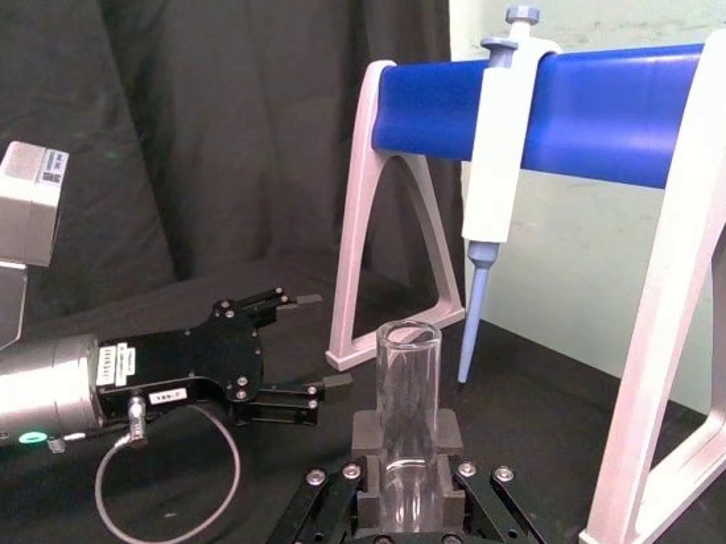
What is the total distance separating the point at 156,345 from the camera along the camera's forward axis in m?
0.327

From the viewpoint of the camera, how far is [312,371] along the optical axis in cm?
51.4

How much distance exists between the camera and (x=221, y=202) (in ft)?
2.470

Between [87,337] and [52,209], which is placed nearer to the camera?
[52,209]

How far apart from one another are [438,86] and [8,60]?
0.480 m

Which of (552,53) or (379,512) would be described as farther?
(552,53)

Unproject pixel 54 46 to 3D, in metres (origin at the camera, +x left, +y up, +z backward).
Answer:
(0.343, 0.250, -0.570)

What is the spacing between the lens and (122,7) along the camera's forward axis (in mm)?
610

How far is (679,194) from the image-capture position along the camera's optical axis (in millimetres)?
238

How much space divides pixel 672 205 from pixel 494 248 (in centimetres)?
10.4

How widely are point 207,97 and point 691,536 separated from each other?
0.684m

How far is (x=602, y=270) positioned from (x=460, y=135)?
49.3 centimetres

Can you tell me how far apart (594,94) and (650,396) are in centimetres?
16.2

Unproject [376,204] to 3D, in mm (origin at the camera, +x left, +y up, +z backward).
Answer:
(-23, 113, -866)

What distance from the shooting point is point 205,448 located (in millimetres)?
417

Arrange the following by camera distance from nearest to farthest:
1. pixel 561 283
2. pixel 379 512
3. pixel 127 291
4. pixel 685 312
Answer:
pixel 379 512 → pixel 685 312 → pixel 127 291 → pixel 561 283

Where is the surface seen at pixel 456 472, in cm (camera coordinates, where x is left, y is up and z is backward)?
(-2.5, -5.4, -14.1)

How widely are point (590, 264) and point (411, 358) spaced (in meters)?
0.711

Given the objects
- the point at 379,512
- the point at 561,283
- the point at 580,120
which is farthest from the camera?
the point at 561,283

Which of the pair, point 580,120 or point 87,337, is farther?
point 87,337

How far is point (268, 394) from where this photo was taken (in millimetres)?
320

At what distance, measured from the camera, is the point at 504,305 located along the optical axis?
0.922 metres

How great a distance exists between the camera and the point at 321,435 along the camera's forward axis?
42.7 centimetres
